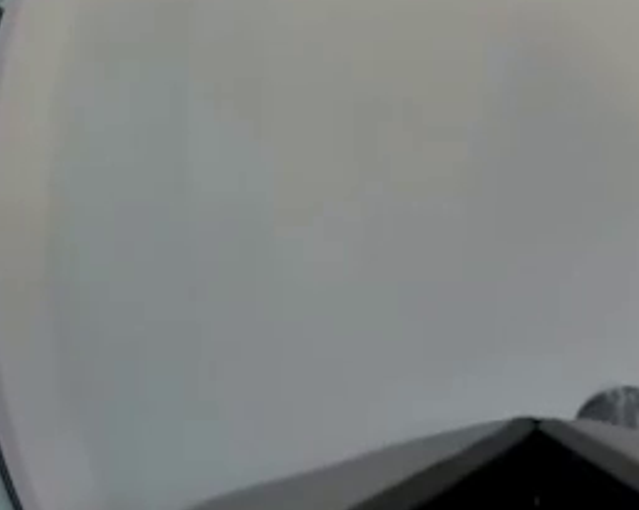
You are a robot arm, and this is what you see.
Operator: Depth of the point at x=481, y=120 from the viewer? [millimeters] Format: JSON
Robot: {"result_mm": 803}
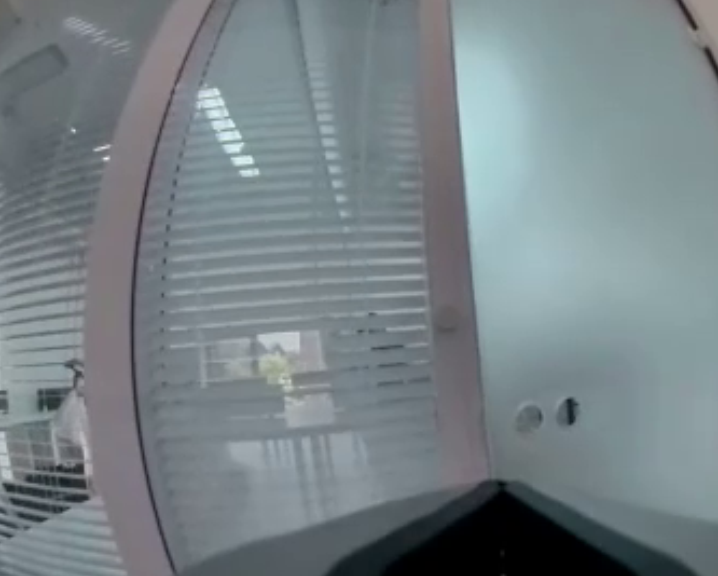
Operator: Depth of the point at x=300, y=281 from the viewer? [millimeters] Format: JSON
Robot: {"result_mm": 391}
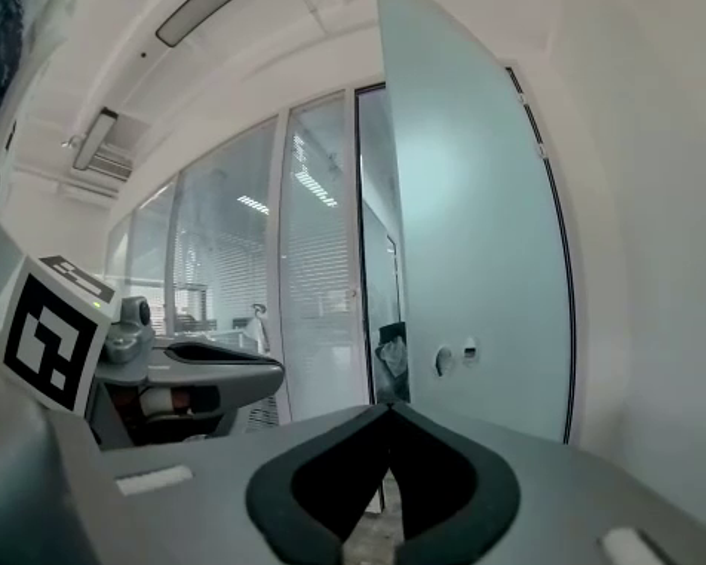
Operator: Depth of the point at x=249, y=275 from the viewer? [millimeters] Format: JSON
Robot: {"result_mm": 1138}
